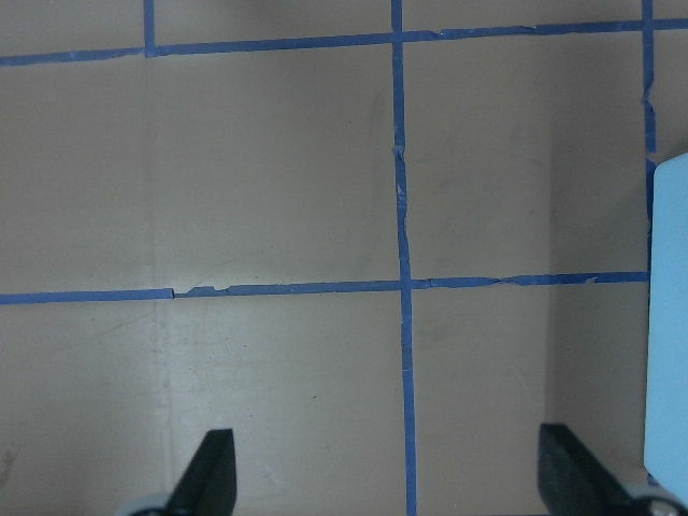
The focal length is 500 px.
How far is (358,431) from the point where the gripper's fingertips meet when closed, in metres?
0.361

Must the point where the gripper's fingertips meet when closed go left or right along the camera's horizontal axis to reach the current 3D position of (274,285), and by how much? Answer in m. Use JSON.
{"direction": "left", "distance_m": 0.083}

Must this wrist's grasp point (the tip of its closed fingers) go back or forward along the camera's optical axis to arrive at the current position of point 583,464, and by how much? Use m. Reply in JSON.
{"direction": "back", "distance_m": 0.041}

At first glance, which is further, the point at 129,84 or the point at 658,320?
the point at 129,84

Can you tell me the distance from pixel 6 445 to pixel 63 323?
0.146 meters

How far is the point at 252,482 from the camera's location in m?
0.509

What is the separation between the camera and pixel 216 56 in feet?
1.598

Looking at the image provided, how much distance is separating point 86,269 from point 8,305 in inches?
3.63

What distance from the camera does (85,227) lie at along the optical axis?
502 mm

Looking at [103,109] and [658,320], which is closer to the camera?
[658,320]

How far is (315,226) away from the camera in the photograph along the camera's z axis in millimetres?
492

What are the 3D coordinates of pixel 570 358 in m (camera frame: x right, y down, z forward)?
(0.219, 0.098, 0.489)

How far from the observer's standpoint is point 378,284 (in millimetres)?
493

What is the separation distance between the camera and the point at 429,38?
1.569 feet

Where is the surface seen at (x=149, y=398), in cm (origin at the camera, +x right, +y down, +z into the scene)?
(-20.0, 14.3, 50.9)

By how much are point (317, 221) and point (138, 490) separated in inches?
13.13

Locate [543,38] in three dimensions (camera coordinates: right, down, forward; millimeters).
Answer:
(187, -209, 474)

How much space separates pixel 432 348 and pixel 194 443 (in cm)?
26.1

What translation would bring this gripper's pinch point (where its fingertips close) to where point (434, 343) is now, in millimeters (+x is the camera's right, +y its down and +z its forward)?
(76, 27, 334)

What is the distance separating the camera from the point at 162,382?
1.664 ft

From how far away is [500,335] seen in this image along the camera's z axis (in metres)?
0.491

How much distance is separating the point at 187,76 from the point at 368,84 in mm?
177

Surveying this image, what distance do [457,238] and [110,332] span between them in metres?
0.361

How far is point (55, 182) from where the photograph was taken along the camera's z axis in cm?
50.0

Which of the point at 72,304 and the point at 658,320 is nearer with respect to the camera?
the point at 658,320
